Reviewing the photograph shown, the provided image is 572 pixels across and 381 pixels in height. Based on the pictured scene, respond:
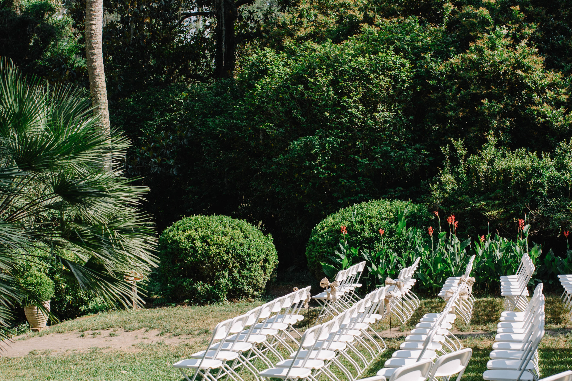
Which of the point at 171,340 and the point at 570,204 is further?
the point at 570,204

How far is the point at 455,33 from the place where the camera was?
16074mm

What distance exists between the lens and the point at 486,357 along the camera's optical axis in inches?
279

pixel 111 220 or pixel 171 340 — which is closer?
pixel 111 220

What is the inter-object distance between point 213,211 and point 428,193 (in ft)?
21.8

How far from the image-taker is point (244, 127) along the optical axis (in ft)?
54.7

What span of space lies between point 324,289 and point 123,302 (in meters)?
6.20

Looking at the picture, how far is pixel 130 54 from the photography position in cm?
2052

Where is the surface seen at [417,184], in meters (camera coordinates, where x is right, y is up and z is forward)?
(3.17, 0.15, 15.04)

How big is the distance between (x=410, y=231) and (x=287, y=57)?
673 cm

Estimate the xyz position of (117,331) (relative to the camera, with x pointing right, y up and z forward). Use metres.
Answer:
(-2.75, -2.34, 10.52)

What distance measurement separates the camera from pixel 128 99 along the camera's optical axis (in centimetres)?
1956

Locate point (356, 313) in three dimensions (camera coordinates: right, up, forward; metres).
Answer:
(0.74, -1.30, 6.50)

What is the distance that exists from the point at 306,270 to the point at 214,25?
9720 mm

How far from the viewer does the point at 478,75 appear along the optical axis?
1448 centimetres

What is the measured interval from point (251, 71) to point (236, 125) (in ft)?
4.88

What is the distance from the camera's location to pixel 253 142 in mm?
16372

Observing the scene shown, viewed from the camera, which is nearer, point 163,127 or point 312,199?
point 312,199

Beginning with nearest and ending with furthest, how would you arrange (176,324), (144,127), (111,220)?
1. (111,220)
2. (176,324)
3. (144,127)

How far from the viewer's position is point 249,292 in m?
12.9

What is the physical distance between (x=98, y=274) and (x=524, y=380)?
3843 mm

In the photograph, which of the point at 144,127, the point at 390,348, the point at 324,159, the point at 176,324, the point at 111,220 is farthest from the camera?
the point at 144,127

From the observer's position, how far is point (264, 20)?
837 inches
